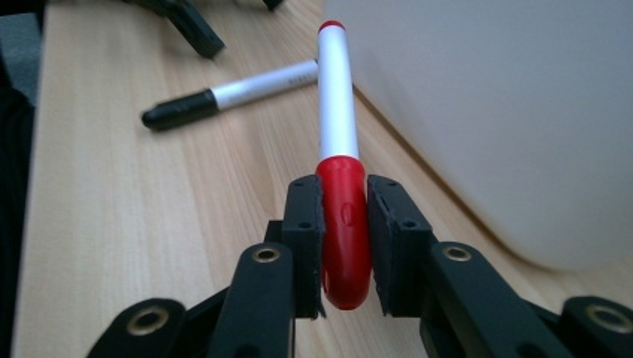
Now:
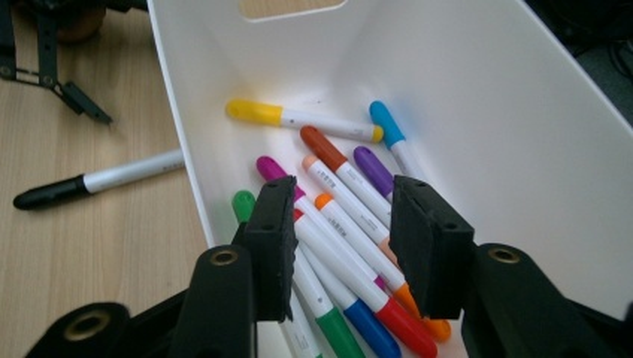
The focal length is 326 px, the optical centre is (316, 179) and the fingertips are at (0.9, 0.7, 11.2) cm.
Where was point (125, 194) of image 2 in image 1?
[251, 113]
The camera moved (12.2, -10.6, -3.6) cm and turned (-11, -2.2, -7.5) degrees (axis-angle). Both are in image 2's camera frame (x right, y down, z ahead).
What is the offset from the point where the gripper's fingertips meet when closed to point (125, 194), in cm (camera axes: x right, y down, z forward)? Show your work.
In image 1: (251, 113)
Lens distortion: small
Corrected for the turn = (251, 113) rotated by (11, 2.2, 7.5) degrees = (274, 37)
Disparity in y = 37 - 194 = -157 px
Pixels from centre = 37 - 179 = -142 px
Depth = (focal length * move down - pixels from centre * move ahead) / disparity = (326 * (-10.6) - (-142) * (-3.6)) / (-157) = (-3455.6 - 511.2) / (-157) = -3966.8 / (-157) = 25.3 cm
Right of the camera = (x - centre x) * depth / focal length = (125 - 316) * 25.3 / 326 = -14.8 cm
Down from the camera = (y - centre y) * depth / focal length = (194 - 179) * 25.3 / 326 = 1.2 cm
From the fingertips = (right, down, depth) - fingertips = (-14.8, 1.2, 25.3) - (0.9, 0.7, 11.2) = (-15.7, 0.5, 14.1) cm
Would the fingertips close on that exact spot? no
